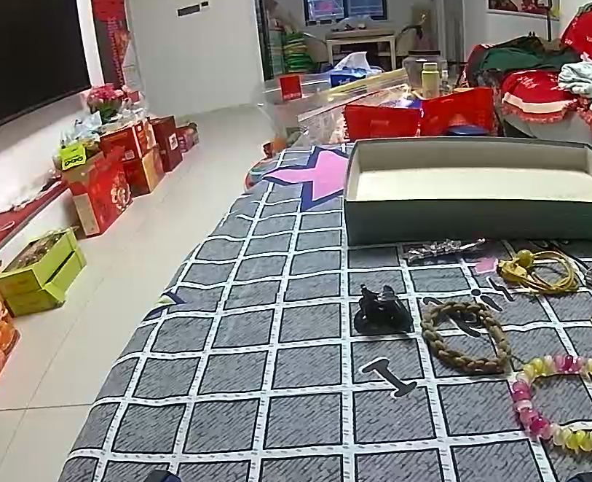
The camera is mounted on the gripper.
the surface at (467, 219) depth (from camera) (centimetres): 33.4
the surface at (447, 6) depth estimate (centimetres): 519.3
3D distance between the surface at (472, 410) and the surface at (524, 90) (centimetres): 246.1
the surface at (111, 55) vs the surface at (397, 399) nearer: surface at (397, 399)
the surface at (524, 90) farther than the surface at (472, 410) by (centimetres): 197.2
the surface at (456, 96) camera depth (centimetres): 94.0
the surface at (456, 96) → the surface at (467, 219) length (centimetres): 71.6
